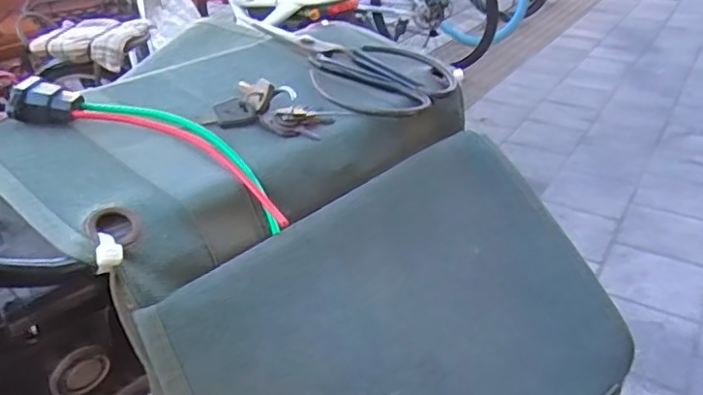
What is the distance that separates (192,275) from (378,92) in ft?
0.68

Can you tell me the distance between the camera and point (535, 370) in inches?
17.90

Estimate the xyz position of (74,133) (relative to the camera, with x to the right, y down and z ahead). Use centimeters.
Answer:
(-16.7, -3.9, 36.2)

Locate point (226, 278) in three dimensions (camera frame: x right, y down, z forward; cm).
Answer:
(-6.7, 4.3, 32.2)

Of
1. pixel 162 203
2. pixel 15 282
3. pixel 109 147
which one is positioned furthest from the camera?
pixel 109 147

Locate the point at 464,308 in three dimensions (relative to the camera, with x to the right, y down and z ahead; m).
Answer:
(0.082, 0.081, 0.436)

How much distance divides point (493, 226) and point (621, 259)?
53.53 inches

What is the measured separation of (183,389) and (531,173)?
2.14m

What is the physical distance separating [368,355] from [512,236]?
16.7 cm

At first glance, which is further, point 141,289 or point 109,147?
point 109,147

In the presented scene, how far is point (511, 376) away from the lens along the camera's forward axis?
44.5 centimetres

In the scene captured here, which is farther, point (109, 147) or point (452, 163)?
point (452, 163)

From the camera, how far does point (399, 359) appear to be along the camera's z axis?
1.271ft

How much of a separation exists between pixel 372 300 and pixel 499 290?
12.0cm

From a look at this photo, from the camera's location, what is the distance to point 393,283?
403mm

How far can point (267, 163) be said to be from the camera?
0.36m

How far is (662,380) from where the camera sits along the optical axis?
4.033 ft

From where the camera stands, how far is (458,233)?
17.83 inches

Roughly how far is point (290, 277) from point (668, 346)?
1.24 metres

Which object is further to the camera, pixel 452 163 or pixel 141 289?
pixel 452 163

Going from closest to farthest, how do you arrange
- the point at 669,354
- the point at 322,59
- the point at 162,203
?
the point at 162,203 → the point at 322,59 → the point at 669,354

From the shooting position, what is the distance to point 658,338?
132.5 cm

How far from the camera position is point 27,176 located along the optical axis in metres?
0.32
